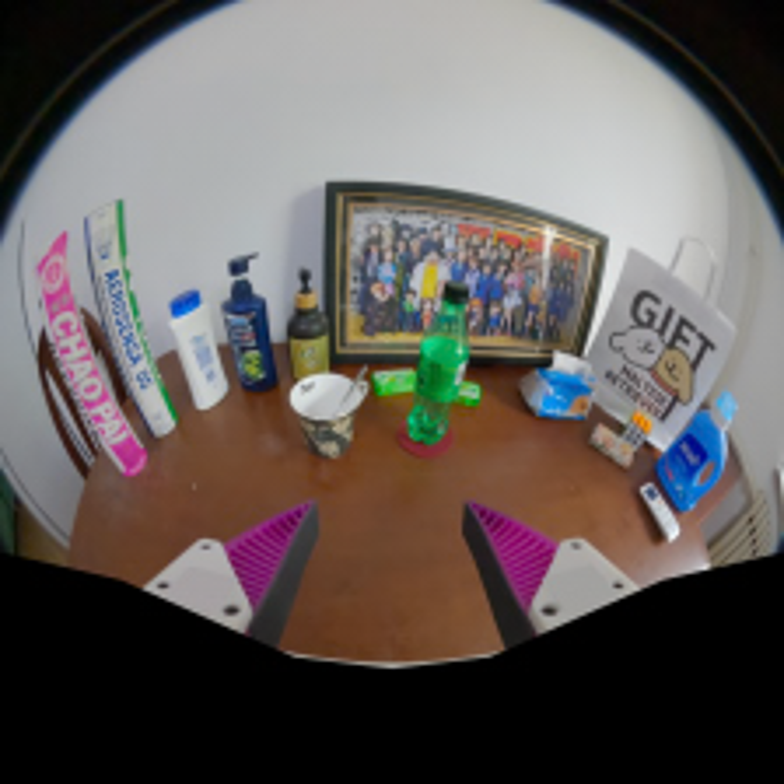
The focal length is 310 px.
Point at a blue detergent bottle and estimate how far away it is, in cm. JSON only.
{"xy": [246, 320], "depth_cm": 43.0}
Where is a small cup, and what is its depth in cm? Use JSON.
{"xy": [313, 397], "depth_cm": 43.4}
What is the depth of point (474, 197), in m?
0.45
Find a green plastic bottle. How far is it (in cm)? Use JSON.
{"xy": [446, 348], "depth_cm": 35.4}
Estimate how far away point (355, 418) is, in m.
0.51
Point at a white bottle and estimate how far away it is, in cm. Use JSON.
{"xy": [190, 323], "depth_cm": 38.6}
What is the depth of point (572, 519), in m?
0.37
